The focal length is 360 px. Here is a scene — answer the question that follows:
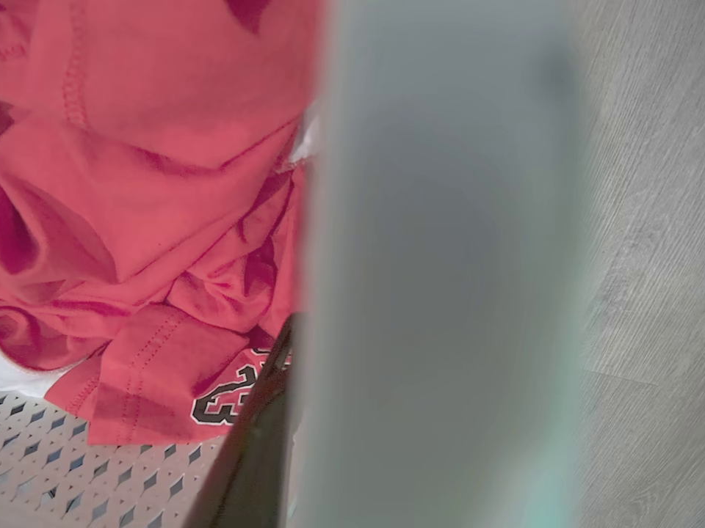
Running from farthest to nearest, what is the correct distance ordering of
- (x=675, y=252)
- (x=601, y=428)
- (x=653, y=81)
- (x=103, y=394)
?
1. (x=601, y=428)
2. (x=675, y=252)
3. (x=653, y=81)
4. (x=103, y=394)

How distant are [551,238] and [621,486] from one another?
35.6 centimetres

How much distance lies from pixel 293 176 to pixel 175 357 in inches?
4.16

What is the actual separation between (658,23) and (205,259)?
409 millimetres

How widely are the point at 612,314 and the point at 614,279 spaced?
0.129ft

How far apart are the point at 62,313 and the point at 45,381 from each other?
1.57 inches

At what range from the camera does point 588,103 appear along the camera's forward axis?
328 mm

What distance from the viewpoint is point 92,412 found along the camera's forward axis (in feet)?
0.546

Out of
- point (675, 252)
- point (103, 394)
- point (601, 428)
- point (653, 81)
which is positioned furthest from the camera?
point (601, 428)

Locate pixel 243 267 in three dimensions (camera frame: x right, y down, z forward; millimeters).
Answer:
(-53, 2, 171)

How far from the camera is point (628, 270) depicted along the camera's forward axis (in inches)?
14.83

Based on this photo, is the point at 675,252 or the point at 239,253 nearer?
the point at 239,253

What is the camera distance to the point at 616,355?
15.89 inches

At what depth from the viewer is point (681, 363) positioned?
0.404m

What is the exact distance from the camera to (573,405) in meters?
0.422

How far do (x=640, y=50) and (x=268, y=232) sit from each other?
1.182 ft

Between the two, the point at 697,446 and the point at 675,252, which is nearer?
the point at 675,252

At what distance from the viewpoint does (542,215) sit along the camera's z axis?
1.077ft

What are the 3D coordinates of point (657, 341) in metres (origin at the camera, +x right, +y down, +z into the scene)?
(0.318, 0.081, 0.398)

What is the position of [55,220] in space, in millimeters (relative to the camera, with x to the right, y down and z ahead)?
(-119, -18, 132)

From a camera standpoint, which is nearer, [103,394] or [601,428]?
[103,394]

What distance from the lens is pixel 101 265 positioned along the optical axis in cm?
14.9

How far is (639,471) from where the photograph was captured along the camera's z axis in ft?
1.487
